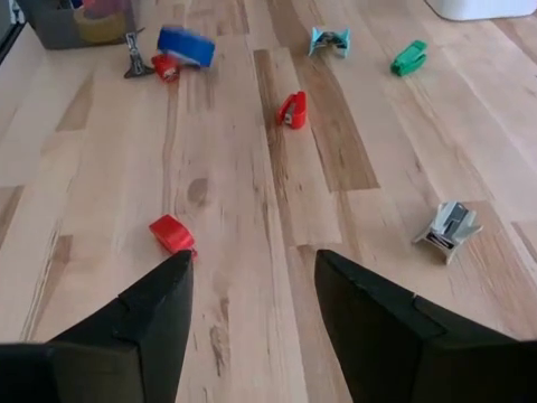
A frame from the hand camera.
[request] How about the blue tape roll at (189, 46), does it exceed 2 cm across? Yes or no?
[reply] yes
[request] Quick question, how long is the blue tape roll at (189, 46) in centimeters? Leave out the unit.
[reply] 6
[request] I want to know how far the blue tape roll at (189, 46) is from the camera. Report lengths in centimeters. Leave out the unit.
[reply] 40
